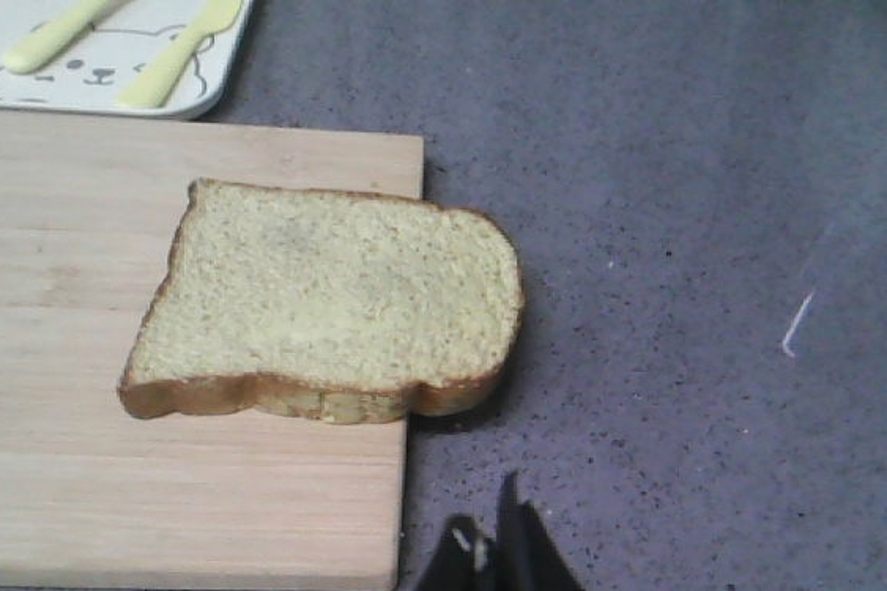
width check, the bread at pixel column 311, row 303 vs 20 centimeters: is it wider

No

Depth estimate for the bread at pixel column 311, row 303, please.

Approximately 301 millimeters

